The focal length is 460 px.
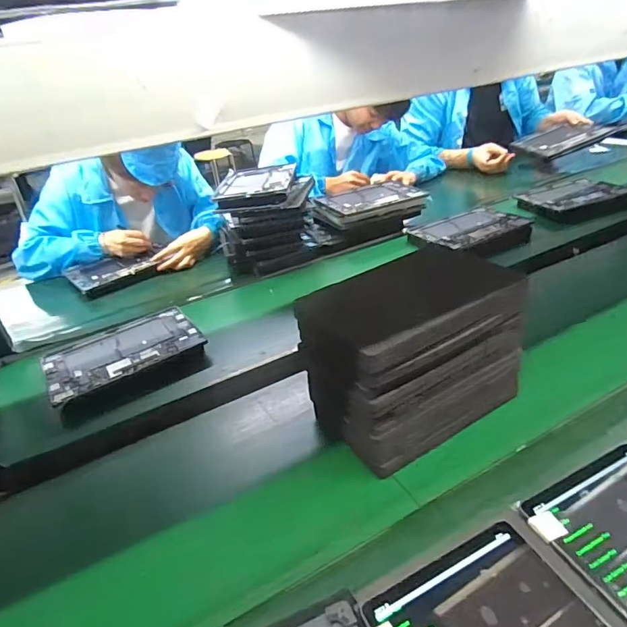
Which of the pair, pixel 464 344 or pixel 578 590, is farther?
pixel 464 344

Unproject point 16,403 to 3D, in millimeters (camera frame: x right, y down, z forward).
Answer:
(-525, 160, 810)

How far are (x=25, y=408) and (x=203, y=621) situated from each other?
0.56 m

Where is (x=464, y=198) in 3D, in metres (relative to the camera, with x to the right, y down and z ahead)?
(0.558, -0.425, 1.733)

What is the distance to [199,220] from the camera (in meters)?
1.26

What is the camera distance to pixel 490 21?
0.963ft

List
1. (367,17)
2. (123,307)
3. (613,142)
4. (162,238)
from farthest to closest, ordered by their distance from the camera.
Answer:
(613,142)
(162,238)
(123,307)
(367,17)

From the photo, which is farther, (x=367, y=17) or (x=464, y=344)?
(x=464, y=344)

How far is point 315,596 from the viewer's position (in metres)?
0.42

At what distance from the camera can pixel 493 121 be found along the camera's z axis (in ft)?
6.03

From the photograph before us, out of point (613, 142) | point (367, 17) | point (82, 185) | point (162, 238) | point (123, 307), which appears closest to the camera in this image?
point (367, 17)

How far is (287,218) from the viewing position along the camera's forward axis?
1.07m

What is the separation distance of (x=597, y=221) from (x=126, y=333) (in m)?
1.09

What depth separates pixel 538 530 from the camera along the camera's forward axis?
44.3 cm

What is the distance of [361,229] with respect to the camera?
3.773 ft

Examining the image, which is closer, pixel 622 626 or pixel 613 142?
pixel 622 626

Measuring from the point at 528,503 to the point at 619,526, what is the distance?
0.08 meters

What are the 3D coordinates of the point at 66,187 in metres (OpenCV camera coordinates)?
(-0.658, -0.336, 1.229)

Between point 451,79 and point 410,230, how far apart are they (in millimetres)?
850

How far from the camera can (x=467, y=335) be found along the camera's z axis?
53.5 cm

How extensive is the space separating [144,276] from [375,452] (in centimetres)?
78.2

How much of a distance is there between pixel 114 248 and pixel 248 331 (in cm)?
53.4

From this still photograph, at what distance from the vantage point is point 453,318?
0.51 m
